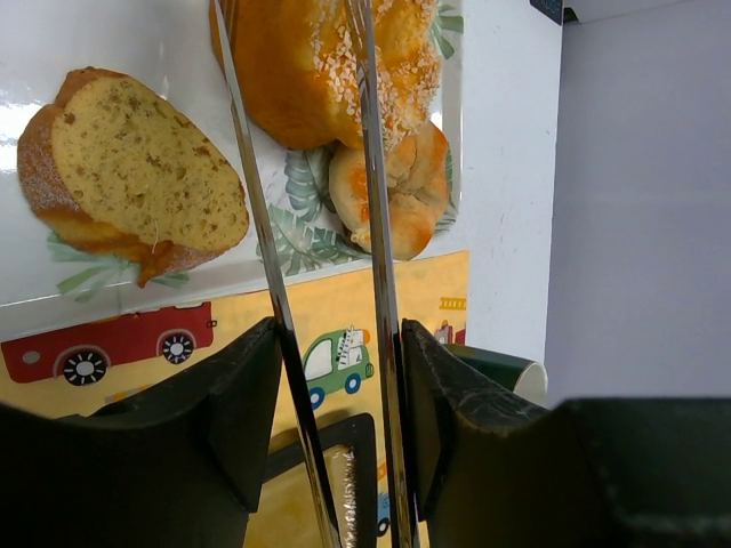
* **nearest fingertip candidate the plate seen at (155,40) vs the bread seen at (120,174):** bread
